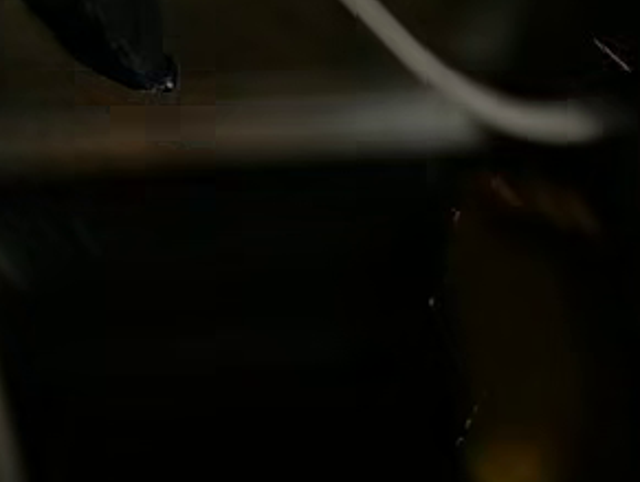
the point at (251, 150) depth: 40.7 centimetres
lens-to-point at (502, 381) distance: 40.7 centimetres
depth at the point at (434, 170): 41.8 centimetres
the point at (335, 69) camera range: 39.3 centimetres
depth reading for the point at (476, 216): 42.7 centimetres
est. distance the point at (42, 192) to the point at (572, 364): 26.6 centimetres
the point at (42, 192) range from camera: 41.7 centimetres
